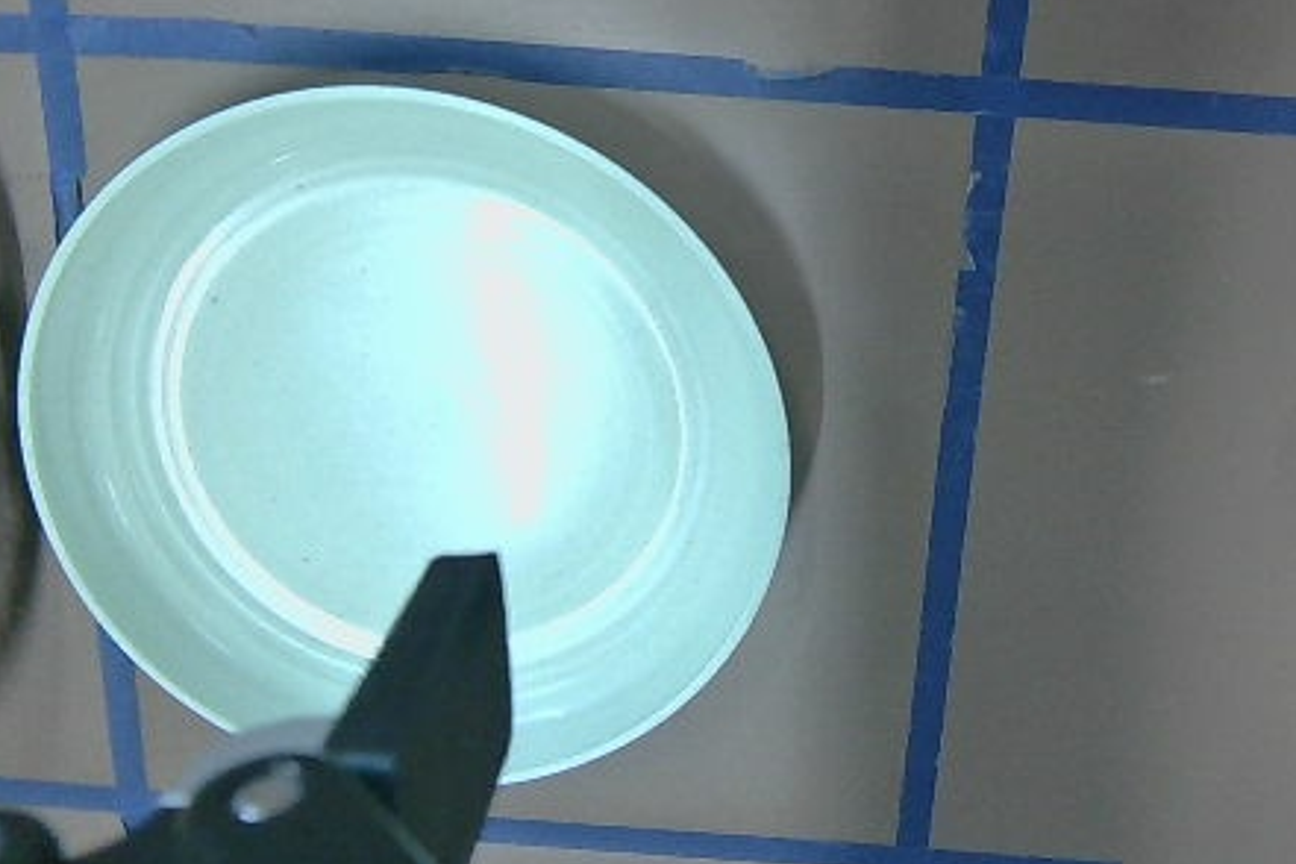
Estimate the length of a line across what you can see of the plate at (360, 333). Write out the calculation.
Actual size: about 19.5 cm
Opposite edges: (26, 354), (786, 495)
Apparent size = sqrt((786 - 26)^2 + (495 - 354)^2) = 773 px
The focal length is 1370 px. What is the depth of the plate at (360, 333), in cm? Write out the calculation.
Depth = focal length * actual size / apparent size = 1370 * 19.5 / 773 = 34.6 cm
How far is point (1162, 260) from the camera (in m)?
0.354
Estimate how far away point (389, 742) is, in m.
0.109
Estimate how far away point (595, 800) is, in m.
0.412
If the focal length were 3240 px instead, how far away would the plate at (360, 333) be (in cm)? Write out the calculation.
Depth = focal length * actual size / apparent size = 3240 * 19.5 / 773 = 81.7 cm
